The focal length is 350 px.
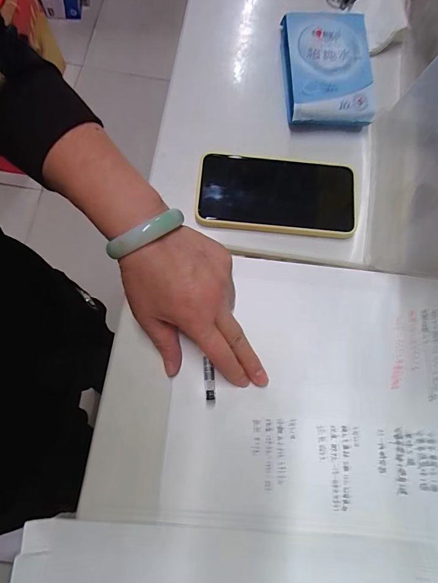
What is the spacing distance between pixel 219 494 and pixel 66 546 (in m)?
0.125

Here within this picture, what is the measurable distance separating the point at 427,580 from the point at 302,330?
8.47 inches

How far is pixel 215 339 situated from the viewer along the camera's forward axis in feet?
0.912

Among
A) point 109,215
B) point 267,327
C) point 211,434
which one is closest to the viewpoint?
point 109,215

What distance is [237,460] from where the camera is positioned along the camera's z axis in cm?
29.3

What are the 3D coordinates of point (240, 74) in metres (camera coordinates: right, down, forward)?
(0.025, -0.247, 0.407)

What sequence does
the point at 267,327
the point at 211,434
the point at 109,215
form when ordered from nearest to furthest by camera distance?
the point at 109,215 < the point at 211,434 < the point at 267,327

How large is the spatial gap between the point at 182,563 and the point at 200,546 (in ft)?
0.063

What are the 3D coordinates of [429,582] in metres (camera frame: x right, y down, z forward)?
(0.163, 0.226, 0.266)

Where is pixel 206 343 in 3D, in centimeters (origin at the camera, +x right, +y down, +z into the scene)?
(-1.0, 4.1, 27.6)

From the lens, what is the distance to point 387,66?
42.7cm

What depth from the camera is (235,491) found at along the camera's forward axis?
284 millimetres

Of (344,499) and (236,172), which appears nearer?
(344,499)

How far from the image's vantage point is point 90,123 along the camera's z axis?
27.6 cm

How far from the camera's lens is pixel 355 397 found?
312 mm

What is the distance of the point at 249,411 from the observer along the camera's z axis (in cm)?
30.4

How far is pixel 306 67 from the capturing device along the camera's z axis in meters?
0.373

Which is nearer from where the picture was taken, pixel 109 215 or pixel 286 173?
pixel 109 215

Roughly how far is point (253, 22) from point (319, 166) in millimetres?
199

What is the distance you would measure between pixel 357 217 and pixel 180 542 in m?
0.327

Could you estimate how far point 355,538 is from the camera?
276 millimetres

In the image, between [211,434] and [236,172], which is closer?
[211,434]

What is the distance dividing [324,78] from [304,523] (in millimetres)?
421
